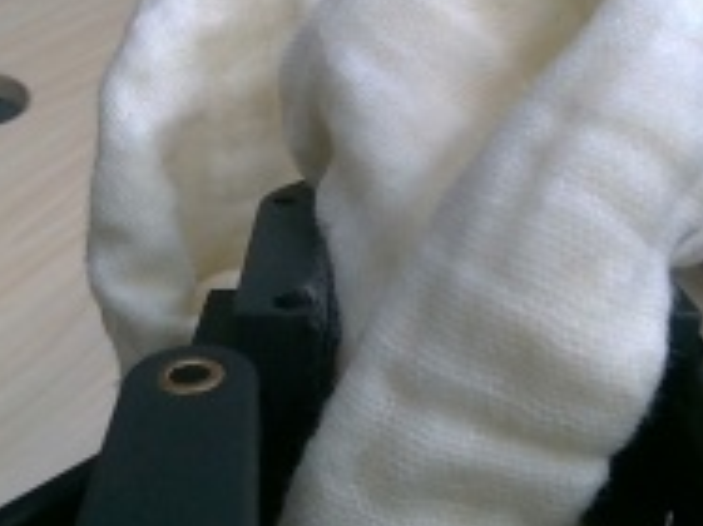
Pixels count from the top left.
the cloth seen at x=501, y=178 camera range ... 0.07 meters.
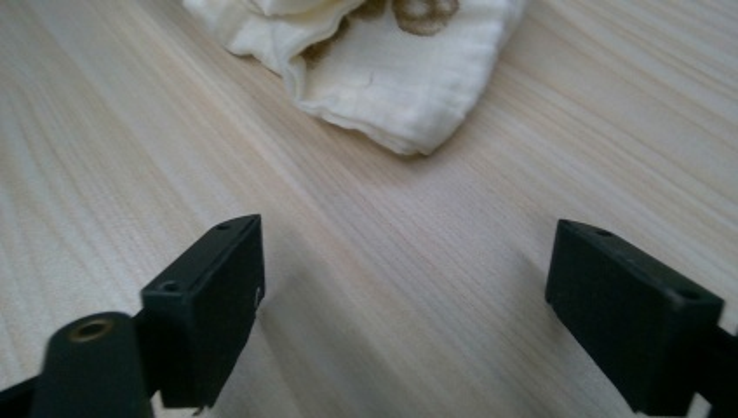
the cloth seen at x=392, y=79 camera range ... 0.12 meters.
